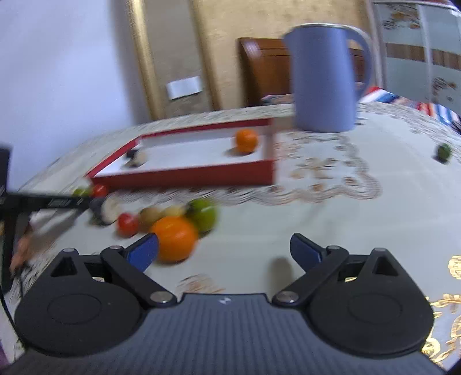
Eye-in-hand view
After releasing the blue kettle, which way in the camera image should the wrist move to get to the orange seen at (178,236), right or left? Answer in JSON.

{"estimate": "left"}

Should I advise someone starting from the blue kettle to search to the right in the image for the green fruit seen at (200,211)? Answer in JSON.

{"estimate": "no"}

